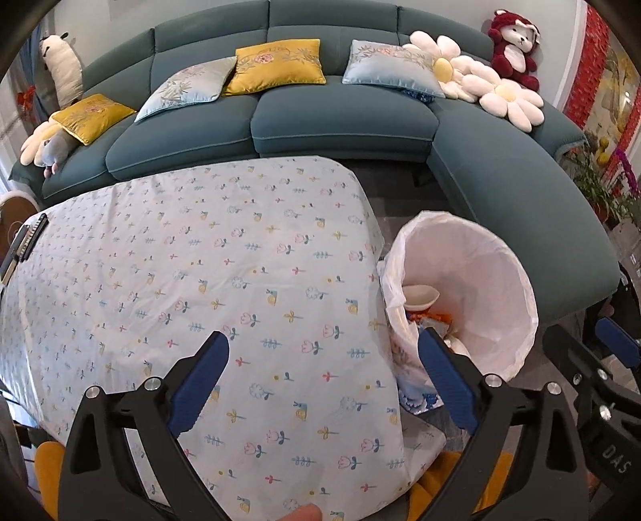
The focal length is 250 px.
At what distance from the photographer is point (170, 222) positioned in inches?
14.50

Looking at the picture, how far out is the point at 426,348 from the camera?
102 millimetres

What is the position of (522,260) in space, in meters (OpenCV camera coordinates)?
(0.473, 0.000, 0.440)

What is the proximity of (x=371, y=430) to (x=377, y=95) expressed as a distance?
101.5 centimetres

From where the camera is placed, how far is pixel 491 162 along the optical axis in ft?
1.941

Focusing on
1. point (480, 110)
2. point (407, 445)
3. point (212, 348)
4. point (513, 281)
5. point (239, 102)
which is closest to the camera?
point (212, 348)

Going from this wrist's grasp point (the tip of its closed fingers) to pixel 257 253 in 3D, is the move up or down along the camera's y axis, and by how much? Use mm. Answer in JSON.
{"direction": "up", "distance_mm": 44}

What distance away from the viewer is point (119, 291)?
0.950 feet

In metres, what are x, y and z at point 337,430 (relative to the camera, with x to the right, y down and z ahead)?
(0.017, 0.175, 0.210)

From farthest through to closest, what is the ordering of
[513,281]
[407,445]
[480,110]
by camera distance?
[480,110] > [513,281] > [407,445]

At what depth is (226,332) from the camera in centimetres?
26.9

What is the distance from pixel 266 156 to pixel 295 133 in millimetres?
153

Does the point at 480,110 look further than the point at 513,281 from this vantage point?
Yes

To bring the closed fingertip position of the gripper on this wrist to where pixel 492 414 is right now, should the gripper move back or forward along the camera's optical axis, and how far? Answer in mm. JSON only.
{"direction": "back", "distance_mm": 81}

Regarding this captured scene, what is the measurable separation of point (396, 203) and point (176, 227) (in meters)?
0.906

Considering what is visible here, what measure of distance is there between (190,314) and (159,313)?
0.168 ft

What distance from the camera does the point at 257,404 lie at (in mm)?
224

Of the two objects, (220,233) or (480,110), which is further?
(480,110)

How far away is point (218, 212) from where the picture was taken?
37.9 cm

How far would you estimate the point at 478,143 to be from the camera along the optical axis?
65.0cm

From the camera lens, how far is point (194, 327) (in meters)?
0.270

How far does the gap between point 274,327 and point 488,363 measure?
31.0cm

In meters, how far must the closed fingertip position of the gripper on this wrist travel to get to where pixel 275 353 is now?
0.153

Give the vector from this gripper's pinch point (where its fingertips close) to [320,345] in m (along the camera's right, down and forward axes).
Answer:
(-0.001, 0.059, 0.133)

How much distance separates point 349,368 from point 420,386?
0.094 metres

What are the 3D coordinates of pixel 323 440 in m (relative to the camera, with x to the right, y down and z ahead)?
(0.003, 0.184, 0.203)
